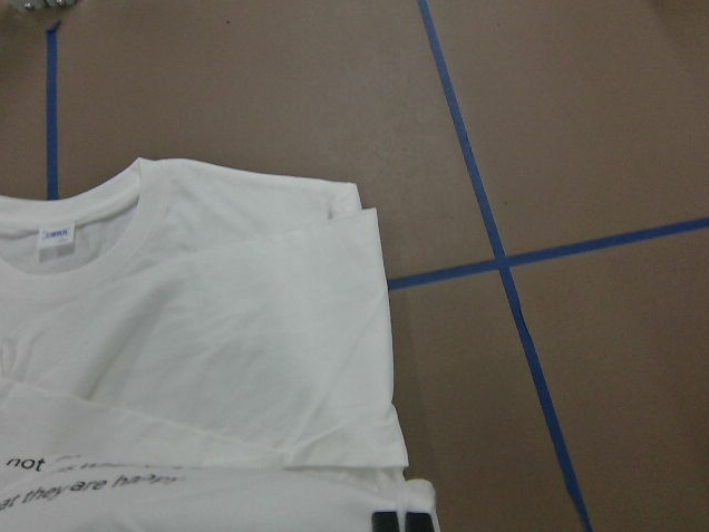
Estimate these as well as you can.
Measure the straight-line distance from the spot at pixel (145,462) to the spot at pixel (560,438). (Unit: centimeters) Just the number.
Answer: 32.9
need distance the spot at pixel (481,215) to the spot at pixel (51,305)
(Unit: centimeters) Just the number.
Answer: 39.0
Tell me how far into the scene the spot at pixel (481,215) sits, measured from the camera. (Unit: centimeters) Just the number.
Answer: 48.5
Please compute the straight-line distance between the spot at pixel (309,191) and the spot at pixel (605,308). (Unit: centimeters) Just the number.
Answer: 28.7
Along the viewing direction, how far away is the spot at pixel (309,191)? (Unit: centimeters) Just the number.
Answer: 48.2
